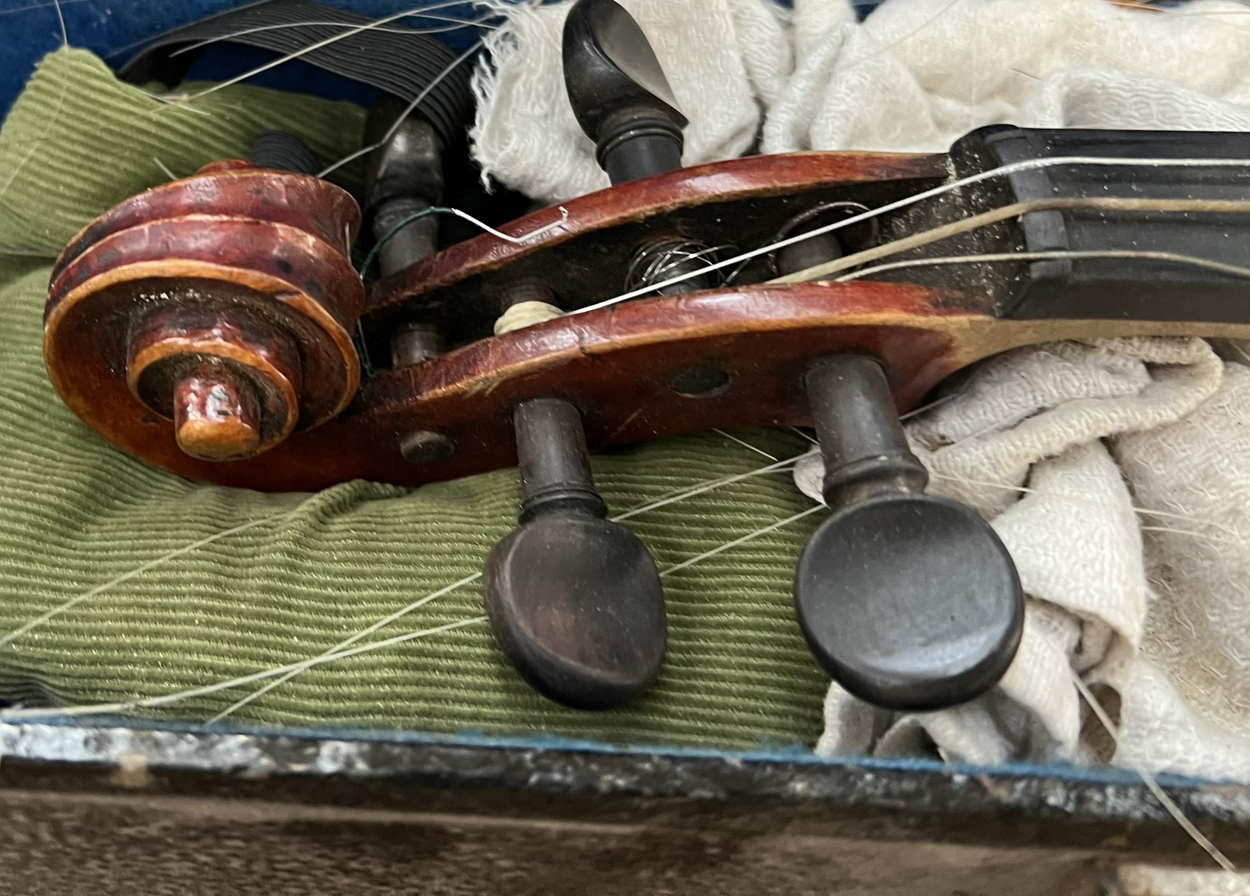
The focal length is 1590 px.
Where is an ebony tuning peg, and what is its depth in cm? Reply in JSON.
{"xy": [893, 548], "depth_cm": 17.4}
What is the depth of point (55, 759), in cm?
16.0
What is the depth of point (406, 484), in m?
0.222
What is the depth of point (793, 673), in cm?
19.8
